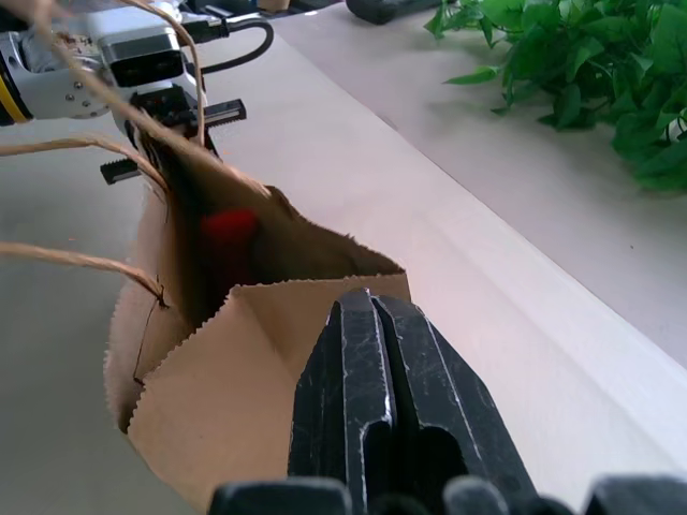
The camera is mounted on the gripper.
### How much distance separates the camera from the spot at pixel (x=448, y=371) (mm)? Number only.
66

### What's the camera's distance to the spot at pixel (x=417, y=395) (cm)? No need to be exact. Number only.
6

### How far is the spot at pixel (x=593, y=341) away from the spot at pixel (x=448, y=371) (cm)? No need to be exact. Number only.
24

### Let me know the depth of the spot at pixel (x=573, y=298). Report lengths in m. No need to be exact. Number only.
0.28

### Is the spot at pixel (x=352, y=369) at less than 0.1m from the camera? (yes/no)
Yes

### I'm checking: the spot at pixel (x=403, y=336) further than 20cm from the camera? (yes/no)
No

